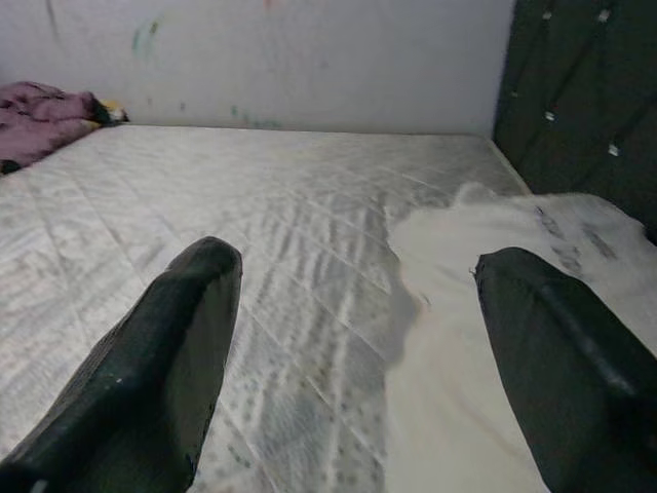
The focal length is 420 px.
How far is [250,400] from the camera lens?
462mm

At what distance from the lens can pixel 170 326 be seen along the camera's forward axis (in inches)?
2.54

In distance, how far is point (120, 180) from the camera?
1.026 meters

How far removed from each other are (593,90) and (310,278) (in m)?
0.556

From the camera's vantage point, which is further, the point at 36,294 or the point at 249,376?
the point at 36,294

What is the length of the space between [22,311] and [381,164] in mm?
825

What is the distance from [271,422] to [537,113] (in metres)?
0.852

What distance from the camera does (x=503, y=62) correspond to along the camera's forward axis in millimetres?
1206

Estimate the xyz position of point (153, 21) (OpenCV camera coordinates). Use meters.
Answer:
(-0.560, -0.704, 1.337)

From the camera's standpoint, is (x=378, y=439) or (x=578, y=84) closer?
(x=378, y=439)

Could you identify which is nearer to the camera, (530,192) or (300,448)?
(300,448)

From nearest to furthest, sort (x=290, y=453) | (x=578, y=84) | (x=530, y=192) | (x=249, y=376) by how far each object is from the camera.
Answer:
(x=290, y=453) < (x=249, y=376) < (x=578, y=84) < (x=530, y=192)

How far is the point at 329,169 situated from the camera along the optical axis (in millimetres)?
1078

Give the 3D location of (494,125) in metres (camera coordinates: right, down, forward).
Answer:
(0.495, -0.345, 1.248)

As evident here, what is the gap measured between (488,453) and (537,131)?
829 mm

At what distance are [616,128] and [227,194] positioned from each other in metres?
0.732

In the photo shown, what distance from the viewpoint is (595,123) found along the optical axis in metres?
0.672

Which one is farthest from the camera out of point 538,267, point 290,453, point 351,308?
point 351,308

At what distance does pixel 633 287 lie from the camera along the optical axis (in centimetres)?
35.0

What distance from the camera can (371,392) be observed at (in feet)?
1.552

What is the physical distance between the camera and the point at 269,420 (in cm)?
44.0

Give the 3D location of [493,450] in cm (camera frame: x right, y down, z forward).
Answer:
(10.5, 13.3, 26.5)

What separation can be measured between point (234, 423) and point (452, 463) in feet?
0.807
